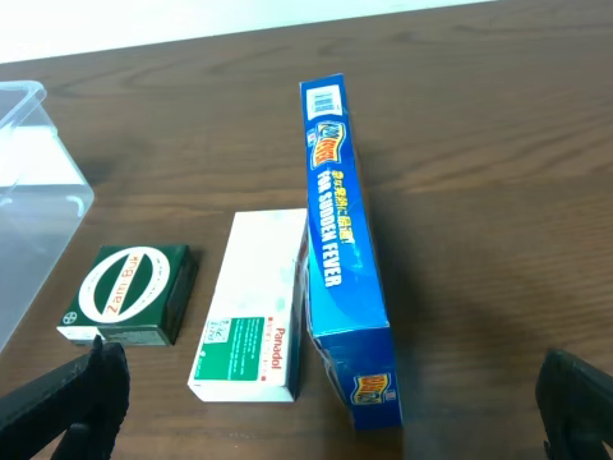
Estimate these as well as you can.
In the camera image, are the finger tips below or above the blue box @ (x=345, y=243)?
Below
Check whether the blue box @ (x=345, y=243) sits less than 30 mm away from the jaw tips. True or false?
False
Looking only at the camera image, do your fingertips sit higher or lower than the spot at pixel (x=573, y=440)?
Higher
